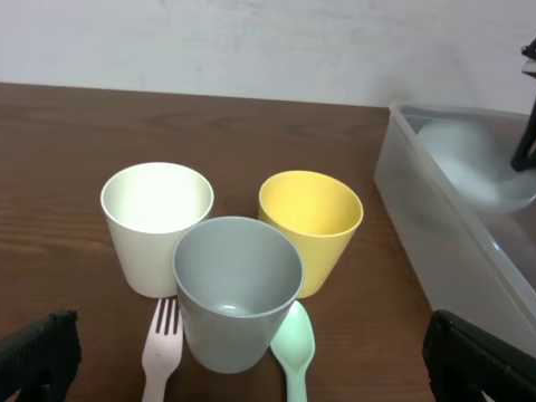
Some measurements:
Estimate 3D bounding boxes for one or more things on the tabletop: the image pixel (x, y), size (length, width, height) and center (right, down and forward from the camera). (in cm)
- gray cup: [238, 279]; [7.4, 7.1, 8.0]; [-2.3, 6.8, 23.8] cm

